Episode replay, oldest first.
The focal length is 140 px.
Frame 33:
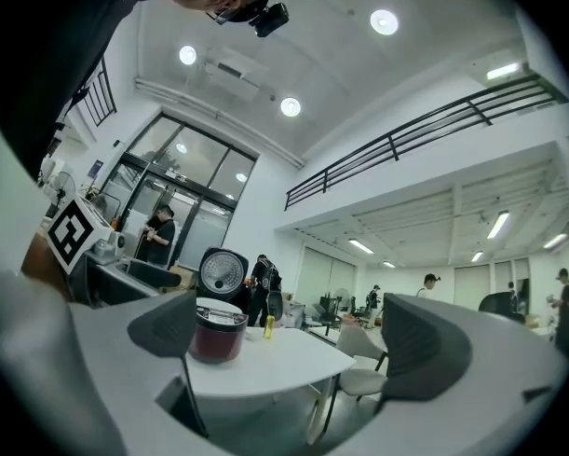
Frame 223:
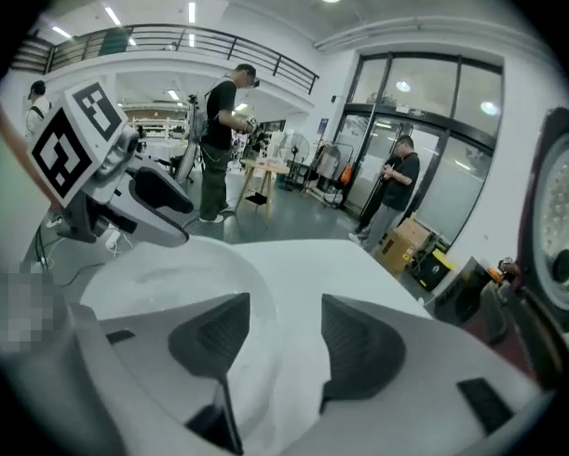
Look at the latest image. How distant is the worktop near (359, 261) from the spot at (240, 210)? 1.97 m
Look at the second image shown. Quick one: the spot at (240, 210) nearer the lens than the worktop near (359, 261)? no
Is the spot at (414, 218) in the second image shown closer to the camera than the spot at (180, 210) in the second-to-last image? yes
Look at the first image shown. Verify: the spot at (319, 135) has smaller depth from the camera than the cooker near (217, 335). no
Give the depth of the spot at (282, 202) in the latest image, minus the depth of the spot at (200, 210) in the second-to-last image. -0.43 m
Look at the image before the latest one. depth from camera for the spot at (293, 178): 4.64 m
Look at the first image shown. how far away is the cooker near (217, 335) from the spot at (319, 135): 4.67 m
